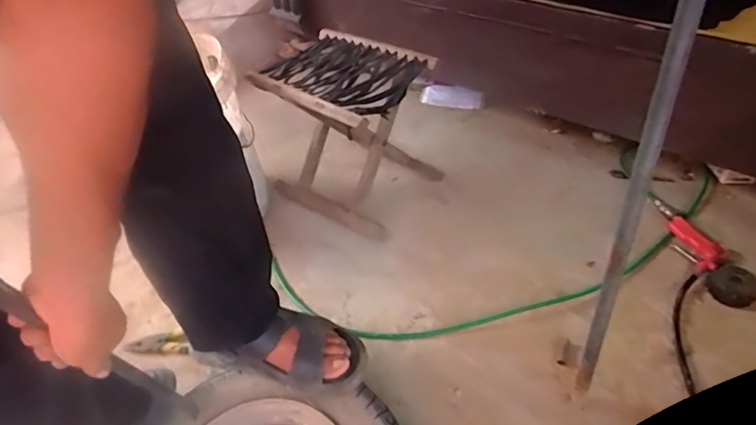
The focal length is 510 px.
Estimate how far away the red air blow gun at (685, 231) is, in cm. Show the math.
Edge pixels: (648, 194), (723, 261)
Physical size ≈ 18.6 cm
Size in the image = √((723 - 648)² + (261 - 194)²) = 101 px
Depth = focal length · physical size / size in the image = 510 · 18.6 / 101 = 93.9 cm
